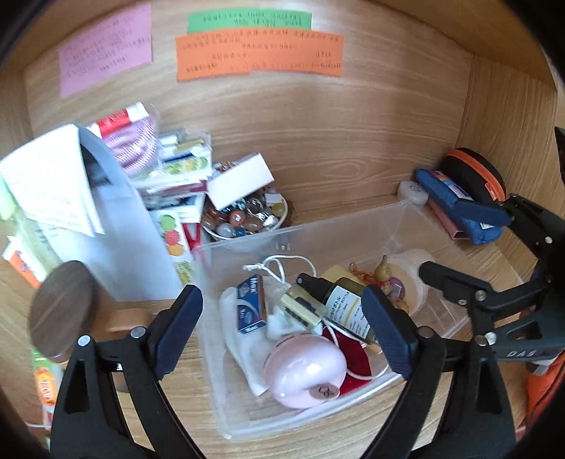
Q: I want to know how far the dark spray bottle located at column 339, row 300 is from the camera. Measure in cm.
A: 15.5 centimetres
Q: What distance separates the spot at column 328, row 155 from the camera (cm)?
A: 30.8 centimetres
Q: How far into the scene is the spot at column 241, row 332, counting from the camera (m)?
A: 0.156 metres
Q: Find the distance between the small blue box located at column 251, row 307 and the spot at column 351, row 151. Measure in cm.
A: 27.1 centimetres
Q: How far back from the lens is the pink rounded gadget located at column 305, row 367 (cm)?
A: 11.9 centimetres
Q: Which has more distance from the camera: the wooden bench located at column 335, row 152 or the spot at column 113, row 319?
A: The wooden bench located at column 335, row 152
